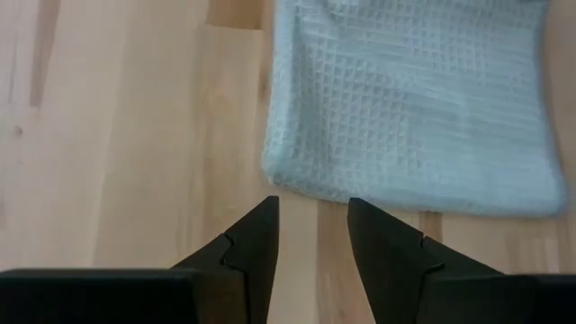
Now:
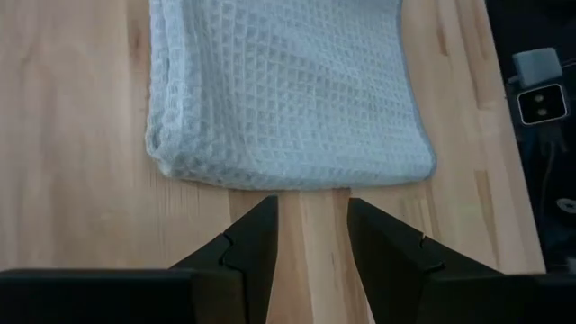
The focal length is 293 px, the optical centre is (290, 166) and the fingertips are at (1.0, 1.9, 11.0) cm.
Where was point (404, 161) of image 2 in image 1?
[514, 193]
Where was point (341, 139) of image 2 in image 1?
[431, 165]
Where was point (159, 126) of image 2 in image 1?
[267, 150]
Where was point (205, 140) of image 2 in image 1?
[296, 162]
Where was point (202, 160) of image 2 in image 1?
[293, 176]
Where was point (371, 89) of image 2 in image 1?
[481, 115]
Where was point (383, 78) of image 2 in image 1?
[503, 102]
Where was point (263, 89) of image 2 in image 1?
[355, 119]
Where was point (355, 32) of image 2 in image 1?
[469, 56]
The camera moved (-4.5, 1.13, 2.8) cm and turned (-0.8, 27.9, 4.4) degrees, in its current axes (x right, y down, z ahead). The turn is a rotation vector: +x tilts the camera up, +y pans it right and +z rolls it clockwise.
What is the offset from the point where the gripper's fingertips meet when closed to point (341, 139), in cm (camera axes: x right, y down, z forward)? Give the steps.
Same point in image 1: (431, 165)
Lens distortion: small
Without the rotation = (431, 165) rotated by (0.8, -27.9, -4.4) degrees = (278, 157)
Shift in x = 278 − 341 = -63 px
Pixels from centre = 278 − 290 = -12 px
Depth = (focal length × move right − pixels from centre × move ahead) ÷ shift = (293 × (-4.5) − (-12) × 2.8) ÷ (-63) = (-1318.5 − (-33.6)) ÷ (-63) = -1284.9 ÷ (-63) = 20.4 cm
Right of the camera = (x − centre x) × depth ÷ focal length = (341 − 290) × 20.4 ÷ 293 = 3.6 cm
Down from the camera = (y − centre y) × depth ÷ focal length = (139 − 166) × 20.4 ÷ 293 = -1.9 cm
Offset = (right, down, depth) − fingertips = (3.6, -1.9, 20.4) − (1.0, 1.9, 11.0) = (2.6, -3.8, 9.4) cm
Between the fingers? no
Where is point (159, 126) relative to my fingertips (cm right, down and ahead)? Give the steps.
Same point in image 1: (267, 150)
Lens distortion: small
Without the rotation = (267, 150) rotated by (0.8, -27.9, -4.4) degrees = (102, 151)
Shift in x = 102 − 159 = -57 px
Pixels from centre = 102 − 290 = -188 px
Depth = (focal length × move right − pixels from centre × move ahead) ÷ shift = (293 × (-4.5) − (-188) × 2.8) ÷ (-57) = (-1318.5 − (-526.4)) ÷ (-57) = -792.1 ÷ (-57) = 13.9 cm
Right of the camera = (x − centre x) × depth ÷ focal length = (159 − 290) × 13.9 ÷ 293 = -6.2 cm
Down from the camera = (y − centre y) × depth ÷ focal length = (126 − 166) × 13.9 ÷ 293 = -1.9 cm
Offset = (right, down, depth) − fingertips = (-6.2, -1.9, 13.9) − (1.0, 1.9, 11.0) = (-7.2, -3.8, 2.9) cm
Between the fingers? no
